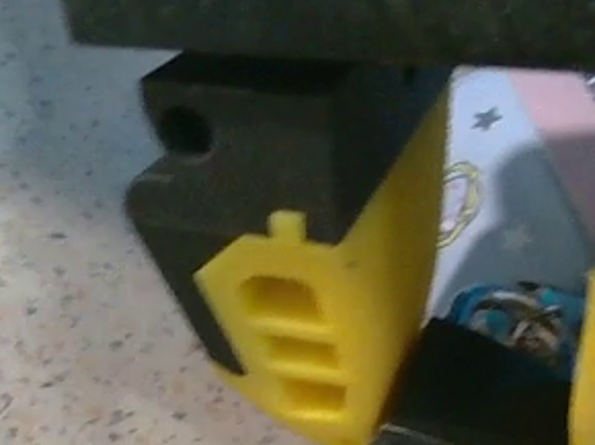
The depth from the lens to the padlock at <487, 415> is 11.3 cm.
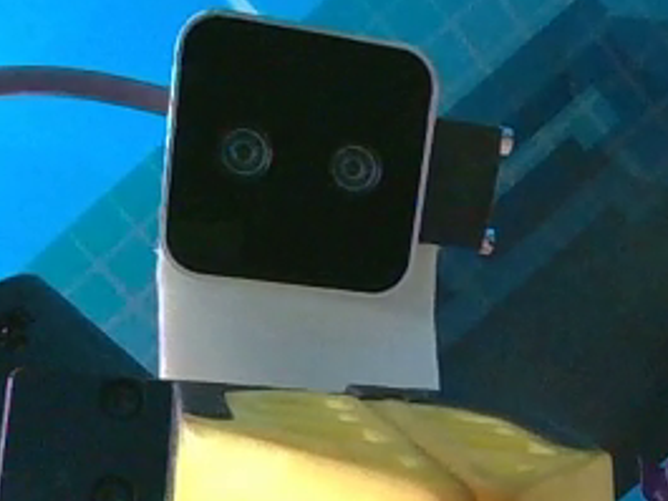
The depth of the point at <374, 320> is 17.3 cm.
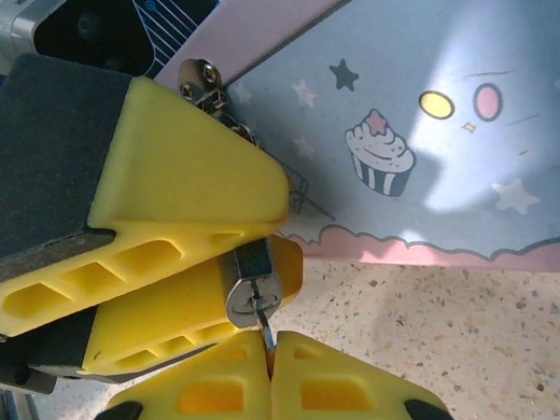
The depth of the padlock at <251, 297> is 9.3 cm.
